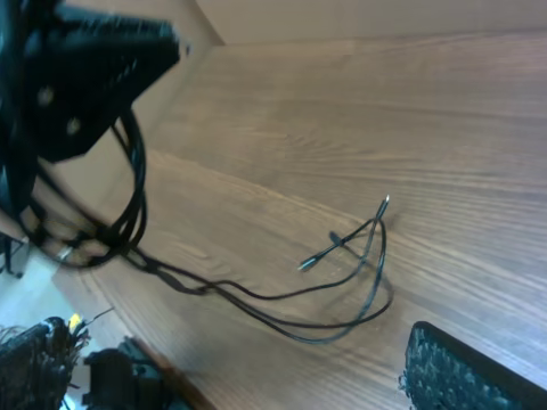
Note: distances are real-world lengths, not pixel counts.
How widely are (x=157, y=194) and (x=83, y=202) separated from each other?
240 millimetres

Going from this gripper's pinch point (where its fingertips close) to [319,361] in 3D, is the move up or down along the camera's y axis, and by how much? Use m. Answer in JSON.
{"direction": "down", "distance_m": 0.173}

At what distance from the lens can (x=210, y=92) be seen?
0.975 metres

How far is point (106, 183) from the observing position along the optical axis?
98.6 centimetres

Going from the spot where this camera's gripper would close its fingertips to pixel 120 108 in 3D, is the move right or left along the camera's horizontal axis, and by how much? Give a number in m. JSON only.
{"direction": "left", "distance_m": 0.069}

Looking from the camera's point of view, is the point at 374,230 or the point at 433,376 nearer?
the point at 433,376

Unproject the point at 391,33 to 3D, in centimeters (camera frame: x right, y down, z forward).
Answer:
(22.7, -33.2, 73.0)

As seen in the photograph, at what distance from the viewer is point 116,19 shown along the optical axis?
159 mm

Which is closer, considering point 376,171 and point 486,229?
point 486,229

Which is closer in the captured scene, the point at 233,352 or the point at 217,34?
the point at 233,352

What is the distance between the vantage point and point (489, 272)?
45.3cm

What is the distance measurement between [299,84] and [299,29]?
15.4 centimetres

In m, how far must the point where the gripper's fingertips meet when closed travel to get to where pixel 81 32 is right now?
0.143

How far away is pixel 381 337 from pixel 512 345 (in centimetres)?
13.6

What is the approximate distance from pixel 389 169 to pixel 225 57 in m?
0.652

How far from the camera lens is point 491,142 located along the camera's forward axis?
0.531 m

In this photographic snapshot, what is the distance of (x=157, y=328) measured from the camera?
0.662m

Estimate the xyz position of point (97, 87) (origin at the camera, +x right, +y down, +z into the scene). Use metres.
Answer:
(-0.082, -0.055, 0.166)

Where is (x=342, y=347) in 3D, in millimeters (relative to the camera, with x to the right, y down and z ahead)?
(89, 187, 491)

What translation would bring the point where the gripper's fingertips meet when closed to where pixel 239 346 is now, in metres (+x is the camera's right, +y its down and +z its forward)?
(-0.045, 0.183, 0.470)

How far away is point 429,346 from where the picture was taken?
0.087 m

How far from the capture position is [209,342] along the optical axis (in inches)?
23.40

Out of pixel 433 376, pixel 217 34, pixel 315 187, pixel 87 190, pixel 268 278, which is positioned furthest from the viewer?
pixel 217 34

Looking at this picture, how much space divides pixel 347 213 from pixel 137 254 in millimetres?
473

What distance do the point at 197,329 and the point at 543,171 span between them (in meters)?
0.543

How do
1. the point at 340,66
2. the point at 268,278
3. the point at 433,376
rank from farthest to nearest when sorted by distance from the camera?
the point at 340,66 > the point at 268,278 > the point at 433,376

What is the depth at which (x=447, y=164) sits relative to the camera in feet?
1.795
